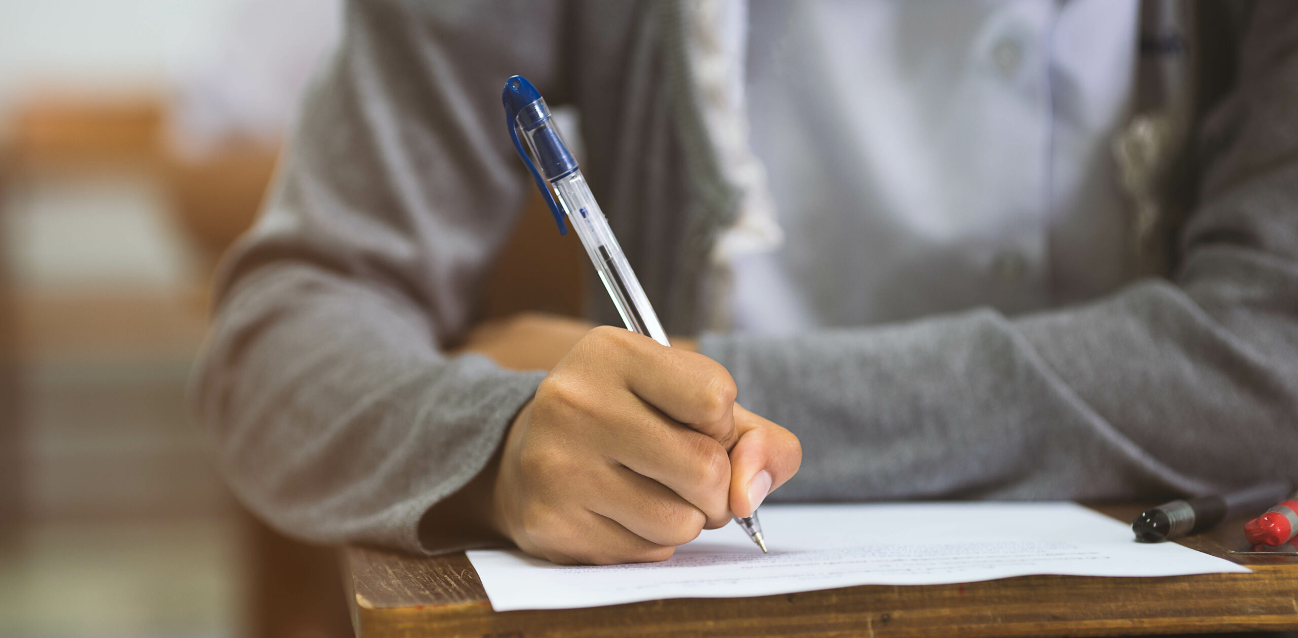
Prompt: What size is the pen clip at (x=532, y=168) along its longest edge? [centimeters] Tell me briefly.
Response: The true length of the pen clip at (x=532, y=168), not its pixel size, is 4.4 centimetres.

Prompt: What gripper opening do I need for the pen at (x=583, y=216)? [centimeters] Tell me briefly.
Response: In reality, the pen at (x=583, y=216) is 1.3 centimetres wide.

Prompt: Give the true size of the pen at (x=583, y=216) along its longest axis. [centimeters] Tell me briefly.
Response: The estimated length of the pen at (x=583, y=216) is 15.1 centimetres.

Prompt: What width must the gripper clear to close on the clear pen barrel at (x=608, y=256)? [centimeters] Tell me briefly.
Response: The clear pen barrel at (x=608, y=256) measures 0.9 centimetres across.

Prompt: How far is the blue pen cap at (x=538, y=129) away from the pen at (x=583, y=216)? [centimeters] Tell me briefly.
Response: From the blue pen cap at (x=538, y=129) to the pen at (x=583, y=216) it is 2.8 centimetres.

